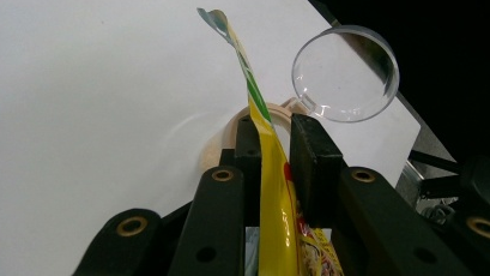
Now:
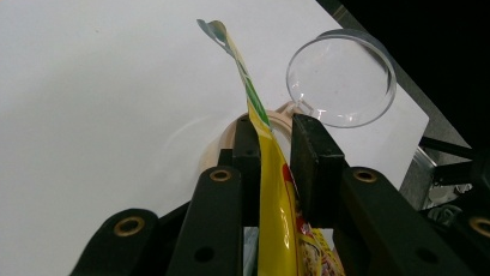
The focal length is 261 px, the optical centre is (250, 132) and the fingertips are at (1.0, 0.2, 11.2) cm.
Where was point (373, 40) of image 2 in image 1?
[377, 36]
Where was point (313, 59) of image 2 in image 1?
[317, 54]
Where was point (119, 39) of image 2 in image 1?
[123, 31]
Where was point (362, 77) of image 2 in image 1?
[365, 73]
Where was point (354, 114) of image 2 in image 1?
[357, 109]
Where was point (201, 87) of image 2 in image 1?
[203, 82]
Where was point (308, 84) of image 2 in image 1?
[312, 79]
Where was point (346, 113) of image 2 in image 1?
[349, 108]
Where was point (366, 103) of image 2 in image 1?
[368, 99]
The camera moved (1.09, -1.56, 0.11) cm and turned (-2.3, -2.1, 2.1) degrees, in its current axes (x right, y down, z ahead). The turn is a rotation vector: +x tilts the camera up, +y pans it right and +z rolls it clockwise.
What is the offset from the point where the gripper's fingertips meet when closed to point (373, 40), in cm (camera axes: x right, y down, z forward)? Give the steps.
Same point in image 1: (377, 36)
Lens distortion: small
With the camera's turn undone = (377, 36) rotated by (2.3, 2.1, -2.1) degrees = (387, 17)
Disparity in y = 17 − 40 = -23 px
Pixels from centre = 17 − 132 = -115 px
Depth = (focal length × move down − pixels from centre × move ahead) / disparity = (261 × (-1.56) − (-115) × 0.11) / (-23) = (-407.16 − (-12.65)) / (-23) = -394.51 / (-23) = 17.2 cm
Right of the camera = (x − centre x) × depth / focal length = (373 − 250) × 17.2 / 261 = 8.1 cm
Down from the camera = (y − centre y) × depth / focal length = (40 − 132) × 17.2 / 261 = -6.1 cm
Offset = (right, down, depth) − fingertips = (8.1, -6.1, 17.2) − (1.0, 0.2, 11.2) = (7.1, -6.3, 6.0) cm
Is that point where the fingertips would close? no
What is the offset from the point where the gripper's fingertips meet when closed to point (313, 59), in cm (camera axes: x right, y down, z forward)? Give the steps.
Same point in image 1: (317, 54)
Lens distortion: small
With the camera's turn undone = (317, 54) rotated by (2.3, 2.1, -2.1) degrees = (325, 39)
Disparity in y = 39 − 59 = -20 px
Pixels from centre = 39 − 132 = -93 px
Depth = (focal length × move down − pixels from centre × move ahead) / disparity = (261 × (-1.56) − (-93) × 0.11) / (-20) = (-407.16 − (-10.23)) / (-20) = -396.93 / (-20) = 19.8 cm
Right of the camera = (x − centre x) × depth / focal length = (313 − 250) × 19.8 / 261 = 4.8 cm
Down from the camera = (y − centre y) × depth / focal length = (59 − 132) × 19.8 / 261 = -5.5 cm
Offset = (right, down, depth) − fingertips = (4.8, -5.5, 19.8) − (1.0, 0.2, 11.2) = (3.8, -5.7, 8.6) cm
Is that point where the fingertips would close? no
